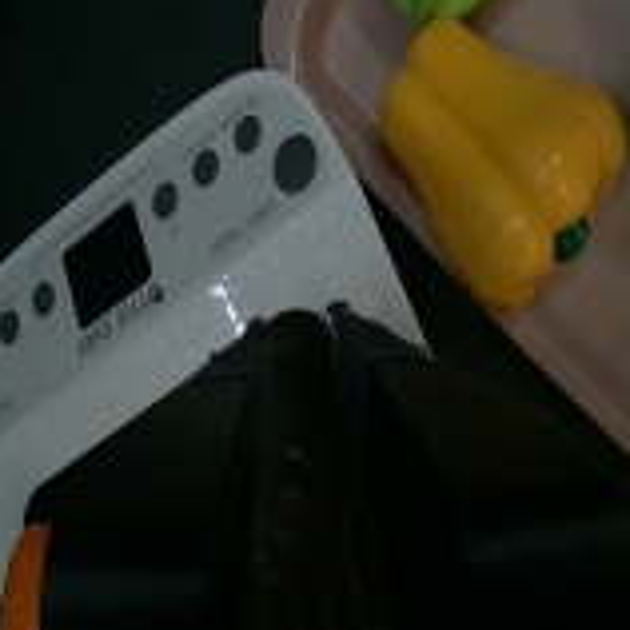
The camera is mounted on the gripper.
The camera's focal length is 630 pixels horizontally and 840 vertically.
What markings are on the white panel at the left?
Grey round buttons, a black square and small lettering
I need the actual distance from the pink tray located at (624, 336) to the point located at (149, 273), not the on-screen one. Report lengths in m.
0.141 m
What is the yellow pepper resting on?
The yellow pepper is on a pinkish tray.
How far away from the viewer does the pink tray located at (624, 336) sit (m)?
0.191 m
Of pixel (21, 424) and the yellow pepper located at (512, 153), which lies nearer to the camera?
the yellow pepper located at (512, 153)
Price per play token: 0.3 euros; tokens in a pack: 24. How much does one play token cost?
0.3 euros
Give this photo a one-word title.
Kitchen
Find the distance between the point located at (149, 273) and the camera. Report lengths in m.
0.178 m
